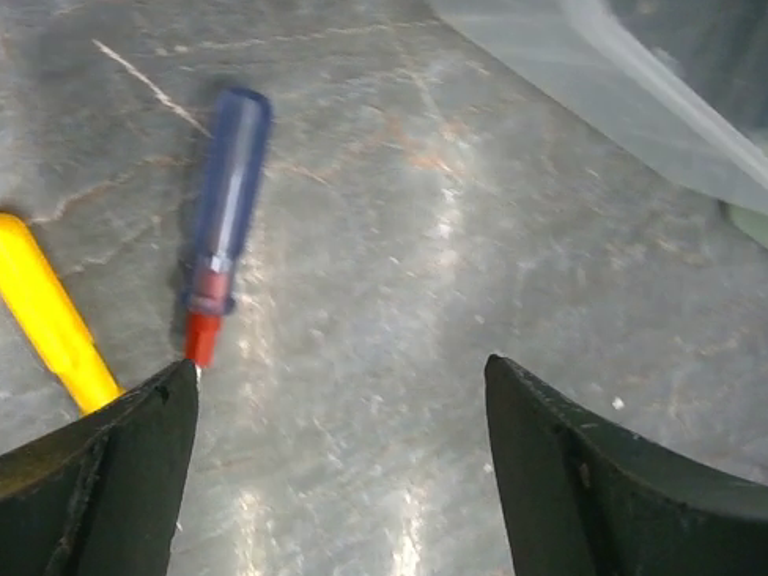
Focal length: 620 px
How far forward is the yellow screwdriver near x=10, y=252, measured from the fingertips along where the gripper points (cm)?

5.7 cm more.

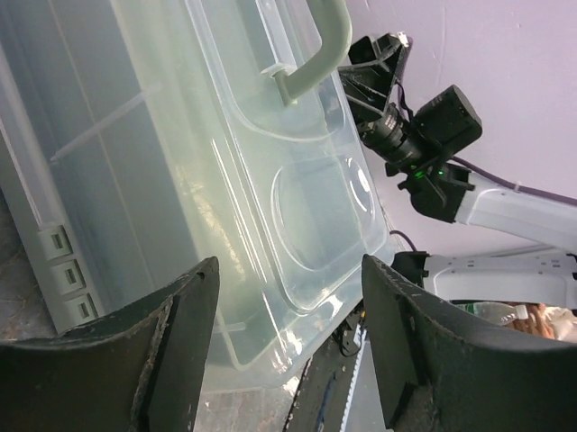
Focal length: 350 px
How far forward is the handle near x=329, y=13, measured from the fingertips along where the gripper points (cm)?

12.4 cm more.

